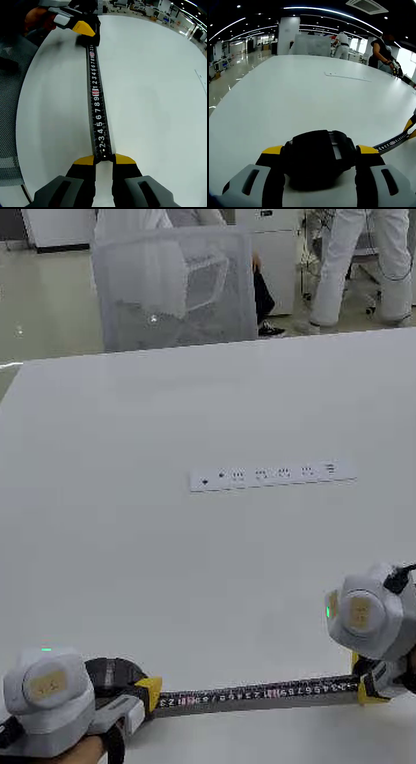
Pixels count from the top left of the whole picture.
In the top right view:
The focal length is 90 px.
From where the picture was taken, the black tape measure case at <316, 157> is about 65 millimeters away.
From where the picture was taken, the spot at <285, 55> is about 848 millimeters away.
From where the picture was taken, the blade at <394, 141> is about 143 millimeters away.
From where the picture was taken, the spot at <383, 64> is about 976 millimeters away.
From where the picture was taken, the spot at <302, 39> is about 898 millimeters away.
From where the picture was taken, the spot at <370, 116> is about 230 millimeters away.
